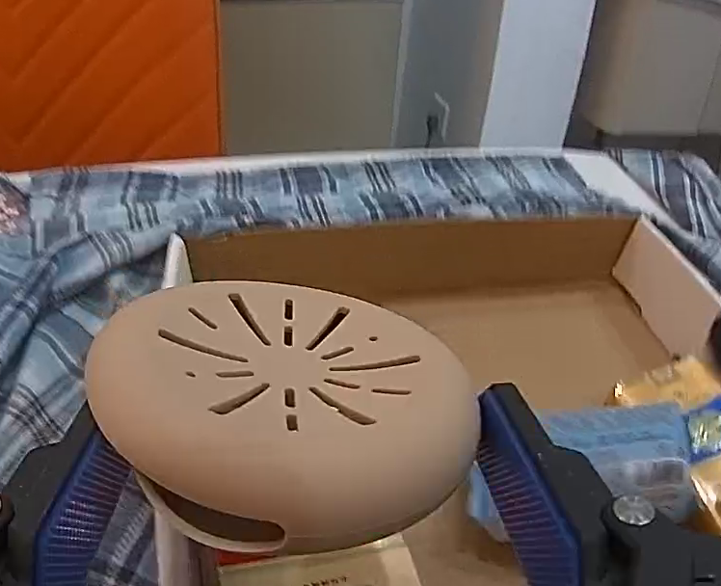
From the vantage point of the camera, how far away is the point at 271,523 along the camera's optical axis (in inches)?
3.56

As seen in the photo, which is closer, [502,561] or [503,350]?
[502,561]

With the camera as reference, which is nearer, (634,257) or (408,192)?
(634,257)

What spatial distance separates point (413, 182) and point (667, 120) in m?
1.343

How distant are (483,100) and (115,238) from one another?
109.4 cm

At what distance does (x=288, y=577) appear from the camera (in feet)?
0.496

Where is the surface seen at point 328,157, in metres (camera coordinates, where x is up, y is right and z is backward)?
(0.093, -0.022, -0.402)

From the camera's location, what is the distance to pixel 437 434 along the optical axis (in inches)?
3.94

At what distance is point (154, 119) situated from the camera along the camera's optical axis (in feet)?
1.375

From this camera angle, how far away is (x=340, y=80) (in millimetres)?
989

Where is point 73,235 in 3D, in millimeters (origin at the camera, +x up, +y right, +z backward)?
(27, -145, -274)

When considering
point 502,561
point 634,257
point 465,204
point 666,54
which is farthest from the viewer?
point 666,54

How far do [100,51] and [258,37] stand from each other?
0.548 m

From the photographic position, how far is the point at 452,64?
1.311 meters

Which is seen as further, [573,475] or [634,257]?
[634,257]

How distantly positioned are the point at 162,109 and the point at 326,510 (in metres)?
0.398

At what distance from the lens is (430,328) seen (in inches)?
10.70

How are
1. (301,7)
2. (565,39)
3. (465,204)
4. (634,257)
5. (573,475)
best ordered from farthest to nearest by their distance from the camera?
(565,39)
(301,7)
(465,204)
(634,257)
(573,475)

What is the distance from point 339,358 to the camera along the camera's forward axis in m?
0.117

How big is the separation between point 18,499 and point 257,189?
29.4 cm

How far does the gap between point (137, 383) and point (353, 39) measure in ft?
3.148

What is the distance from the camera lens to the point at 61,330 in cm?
23.8

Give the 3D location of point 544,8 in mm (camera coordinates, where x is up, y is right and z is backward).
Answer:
(576, 394, -1087)
